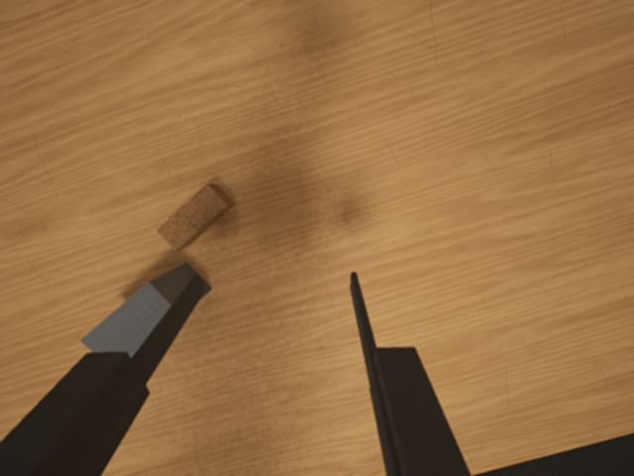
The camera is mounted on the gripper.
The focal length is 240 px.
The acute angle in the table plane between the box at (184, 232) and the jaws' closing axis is 39 deg.
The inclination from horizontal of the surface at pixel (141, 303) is 0 deg.
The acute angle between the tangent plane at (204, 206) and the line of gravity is 90 deg.
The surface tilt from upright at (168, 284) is 0 deg.
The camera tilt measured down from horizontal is 80 deg.
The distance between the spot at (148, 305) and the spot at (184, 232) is 6 centimeters.
